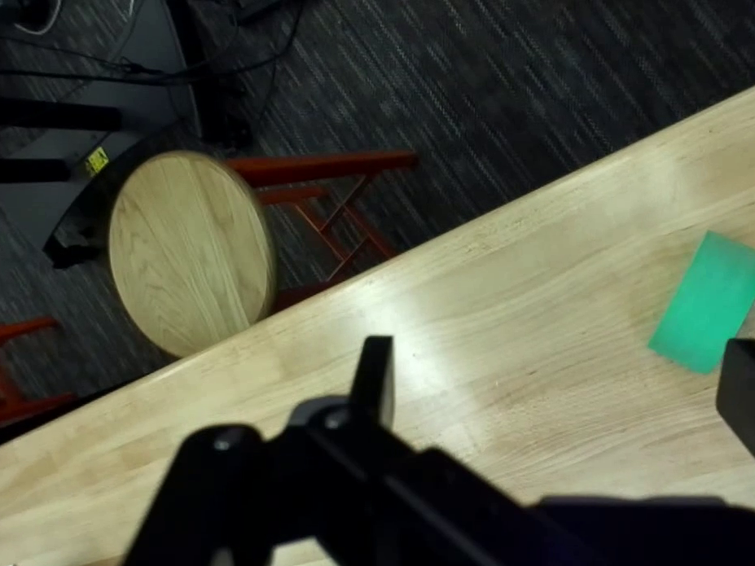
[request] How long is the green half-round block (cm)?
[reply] Approx. 7.6 centimetres
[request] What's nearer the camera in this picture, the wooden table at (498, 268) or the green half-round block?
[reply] The green half-round block
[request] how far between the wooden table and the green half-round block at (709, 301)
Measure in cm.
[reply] Approx. 13.6 centimetres
